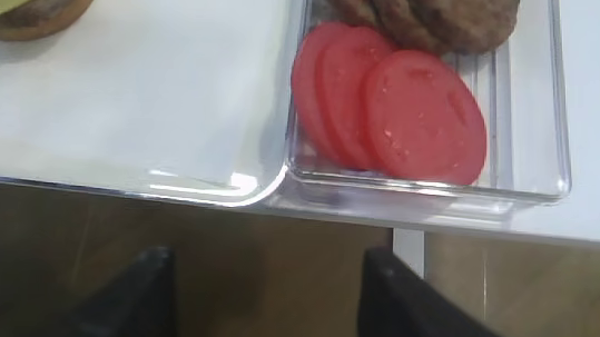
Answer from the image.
(1) how far till the fingertips are even with the slice at (x=426, y=131)
Solution: about 173 mm
(2) how much left or right till im lined up with the slice at (x=426, y=131)
Solution: right 85 mm
